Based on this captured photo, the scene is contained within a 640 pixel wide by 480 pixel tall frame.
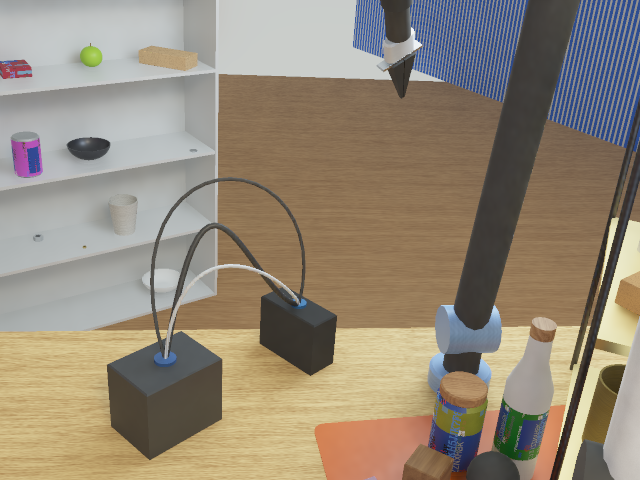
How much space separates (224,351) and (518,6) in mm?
4054

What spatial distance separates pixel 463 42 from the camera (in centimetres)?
513.6

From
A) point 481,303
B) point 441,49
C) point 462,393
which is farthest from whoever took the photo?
point 441,49

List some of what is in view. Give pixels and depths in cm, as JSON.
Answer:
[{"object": "bottle", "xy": [527, 401], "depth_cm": 95.8}]

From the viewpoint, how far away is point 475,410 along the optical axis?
981mm

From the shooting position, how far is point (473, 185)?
3665 millimetres

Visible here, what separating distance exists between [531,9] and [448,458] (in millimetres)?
555

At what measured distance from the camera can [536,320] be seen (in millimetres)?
946

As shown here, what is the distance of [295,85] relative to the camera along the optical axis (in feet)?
16.44

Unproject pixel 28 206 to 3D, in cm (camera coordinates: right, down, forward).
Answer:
(-88.0, -10.1, 232.9)

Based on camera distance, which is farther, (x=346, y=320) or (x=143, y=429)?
(x=346, y=320)

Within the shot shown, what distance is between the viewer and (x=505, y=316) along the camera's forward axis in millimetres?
2623

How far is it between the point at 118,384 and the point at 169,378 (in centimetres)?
7.1

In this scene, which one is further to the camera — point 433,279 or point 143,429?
point 433,279

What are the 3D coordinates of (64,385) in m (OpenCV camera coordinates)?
(-0.377, 0.215, 1.140)

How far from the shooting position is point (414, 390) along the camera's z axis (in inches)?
46.60

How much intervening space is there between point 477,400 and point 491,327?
17.7cm

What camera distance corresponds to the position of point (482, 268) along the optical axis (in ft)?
3.47
